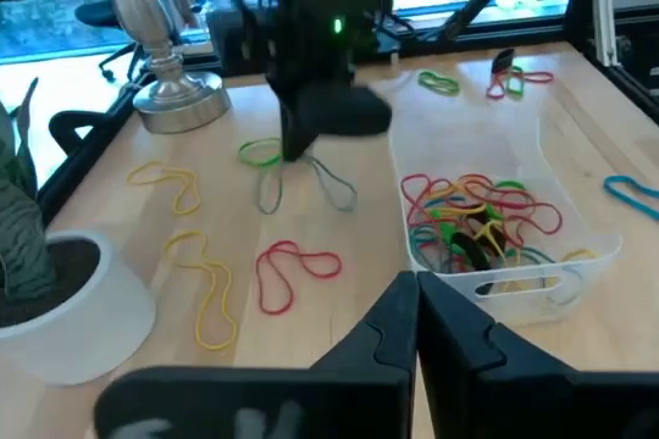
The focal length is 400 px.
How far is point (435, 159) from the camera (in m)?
0.460
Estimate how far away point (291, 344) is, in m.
0.304
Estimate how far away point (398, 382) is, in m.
0.036
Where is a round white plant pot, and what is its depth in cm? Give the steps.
Pixel: (68, 345)
Opposite edges: (38, 377), (118, 254)
Size in the image = √((118 - 38)² + (377 - 254)²) = 147 px
Real size ≈ 10.0 cm
Depth = focal length × real size / size in the image = 400 × 10.0 / 147 = 27.2 cm
